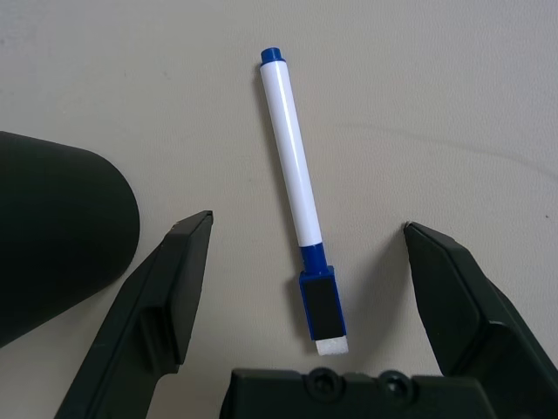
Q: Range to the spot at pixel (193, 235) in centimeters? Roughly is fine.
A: 11
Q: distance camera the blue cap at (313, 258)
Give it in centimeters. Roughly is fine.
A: 13
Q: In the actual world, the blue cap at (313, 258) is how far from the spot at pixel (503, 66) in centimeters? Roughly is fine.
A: 10
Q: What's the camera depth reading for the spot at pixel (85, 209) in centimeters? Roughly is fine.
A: 11
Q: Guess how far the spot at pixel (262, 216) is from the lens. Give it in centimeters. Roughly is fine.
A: 14
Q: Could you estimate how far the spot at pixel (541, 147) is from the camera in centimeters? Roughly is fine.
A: 12
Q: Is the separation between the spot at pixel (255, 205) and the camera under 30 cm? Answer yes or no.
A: Yes.
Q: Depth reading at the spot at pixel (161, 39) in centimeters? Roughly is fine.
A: 14
